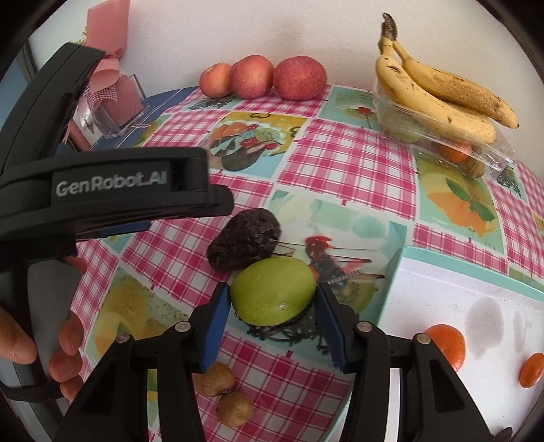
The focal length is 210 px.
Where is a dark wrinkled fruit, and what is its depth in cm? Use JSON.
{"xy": [245, 243], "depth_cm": 13.1}
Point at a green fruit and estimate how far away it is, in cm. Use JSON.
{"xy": [274, 294], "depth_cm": 10.5}
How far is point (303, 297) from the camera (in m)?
0.11
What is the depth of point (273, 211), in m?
0.17
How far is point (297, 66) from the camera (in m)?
0.21
